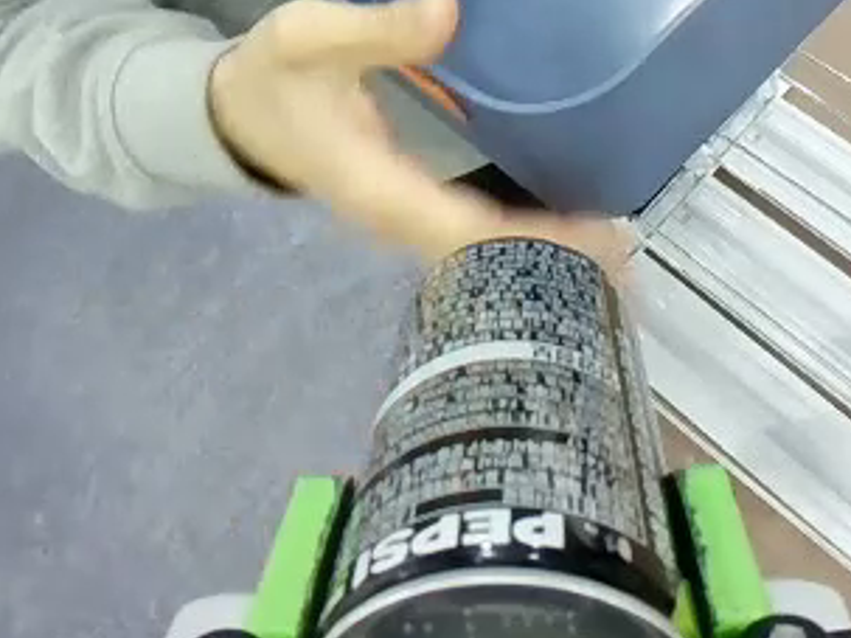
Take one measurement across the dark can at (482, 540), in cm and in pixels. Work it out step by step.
Physical size ≈ 4.1 cm
Edge pixels: (335, 561), (666, 516)
Apparent size = sqrt((666 - 335)^2 + (561 - 516)^2) = 334 px
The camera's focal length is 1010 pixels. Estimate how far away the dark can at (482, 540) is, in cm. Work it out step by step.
Depth = focal length * physical size / apparent size = 1010 * 4.1 / 334 = 12.4 cm
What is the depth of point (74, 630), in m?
1.63
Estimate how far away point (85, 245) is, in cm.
198.9
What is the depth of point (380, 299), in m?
1.74
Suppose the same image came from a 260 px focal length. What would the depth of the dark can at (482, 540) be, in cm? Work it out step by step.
Depth = focal length * physical size / apparent size = 260 * 4.1 / 334 = 3.2 cm
